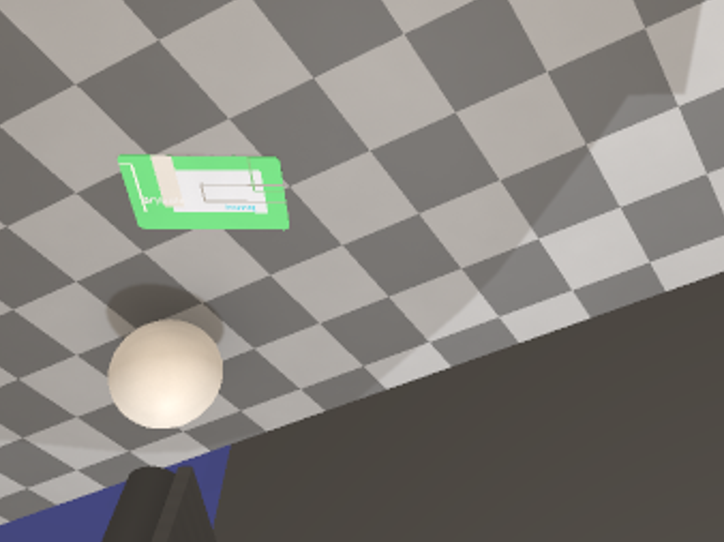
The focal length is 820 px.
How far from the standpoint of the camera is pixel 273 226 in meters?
0.492

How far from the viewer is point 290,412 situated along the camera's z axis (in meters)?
0.629

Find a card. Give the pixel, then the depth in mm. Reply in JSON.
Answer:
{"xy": [204, 191], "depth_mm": 476}

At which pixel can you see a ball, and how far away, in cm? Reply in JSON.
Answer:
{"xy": [166, 373], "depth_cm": 51.3}

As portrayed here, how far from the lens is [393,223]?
19.10 inches

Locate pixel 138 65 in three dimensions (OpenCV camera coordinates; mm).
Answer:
(-108, -102, 420)

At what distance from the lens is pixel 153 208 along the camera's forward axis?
1.603 feet

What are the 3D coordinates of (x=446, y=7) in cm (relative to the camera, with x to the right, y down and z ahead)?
(4.0, -12.5, 38.1)

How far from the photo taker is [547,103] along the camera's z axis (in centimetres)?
41.5

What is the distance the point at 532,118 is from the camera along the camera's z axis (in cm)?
42.3

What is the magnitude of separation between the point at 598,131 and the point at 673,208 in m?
0.076

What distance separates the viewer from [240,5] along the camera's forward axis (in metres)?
0.391

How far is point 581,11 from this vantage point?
376mm
